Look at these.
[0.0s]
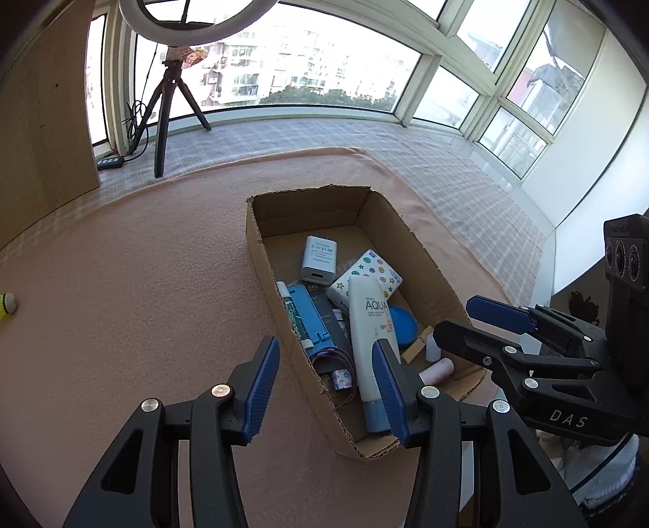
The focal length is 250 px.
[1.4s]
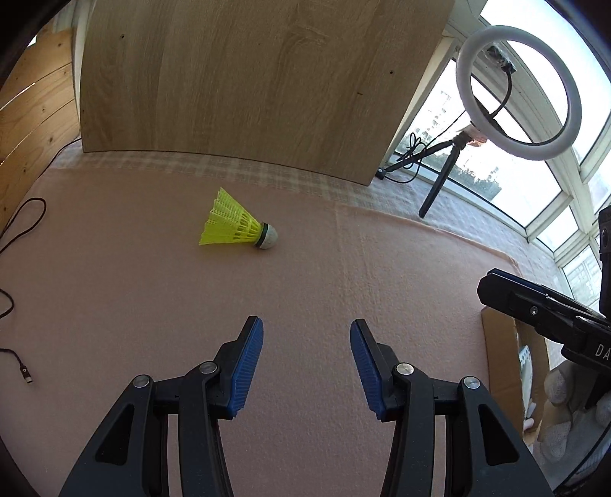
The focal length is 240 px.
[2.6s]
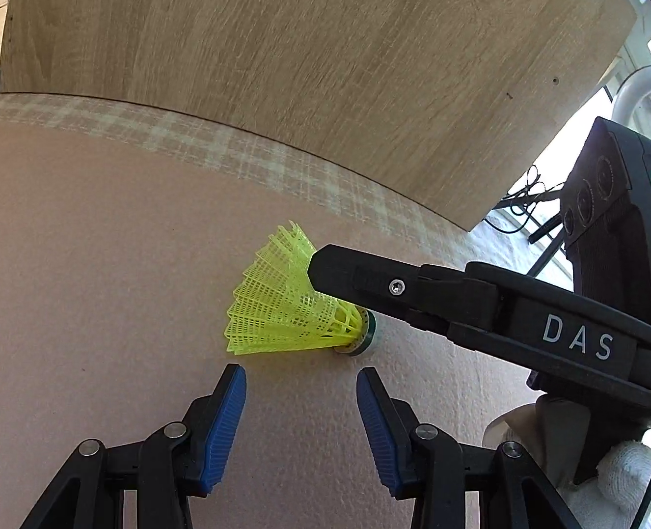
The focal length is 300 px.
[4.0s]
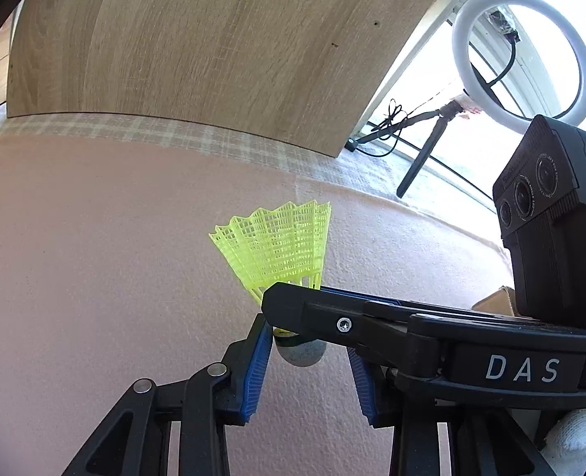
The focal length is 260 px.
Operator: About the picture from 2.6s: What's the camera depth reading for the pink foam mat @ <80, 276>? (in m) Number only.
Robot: 0.109
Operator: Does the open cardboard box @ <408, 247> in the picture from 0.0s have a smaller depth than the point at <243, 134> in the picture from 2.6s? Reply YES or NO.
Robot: NO
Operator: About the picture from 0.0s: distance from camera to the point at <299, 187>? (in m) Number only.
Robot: 0.372
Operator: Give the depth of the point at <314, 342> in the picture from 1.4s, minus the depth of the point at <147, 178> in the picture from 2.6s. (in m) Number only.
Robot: 0.061
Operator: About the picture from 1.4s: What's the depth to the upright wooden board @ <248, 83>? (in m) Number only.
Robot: 0.251
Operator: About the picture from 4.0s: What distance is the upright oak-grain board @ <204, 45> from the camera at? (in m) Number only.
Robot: 0.216
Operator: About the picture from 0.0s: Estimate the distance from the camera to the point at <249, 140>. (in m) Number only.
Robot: 0.430
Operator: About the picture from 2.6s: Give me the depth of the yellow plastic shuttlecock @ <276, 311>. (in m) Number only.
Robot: 0.118
